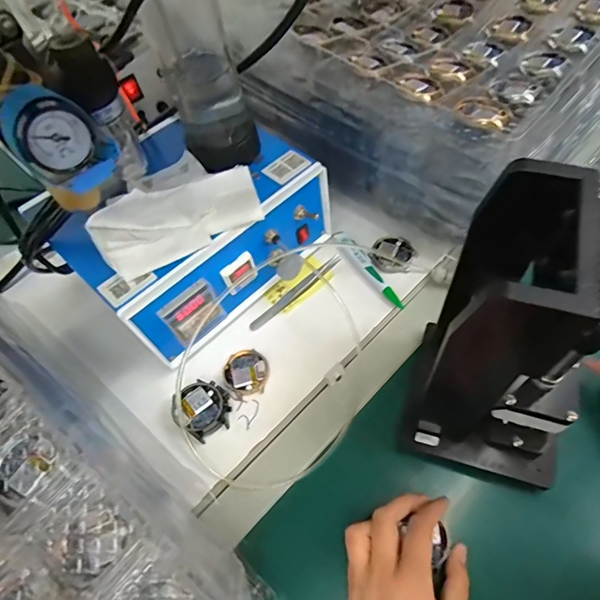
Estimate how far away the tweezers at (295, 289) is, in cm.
45.4
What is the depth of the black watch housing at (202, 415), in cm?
37.9
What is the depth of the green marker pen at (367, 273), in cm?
45.6
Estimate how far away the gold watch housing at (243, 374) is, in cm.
40.3
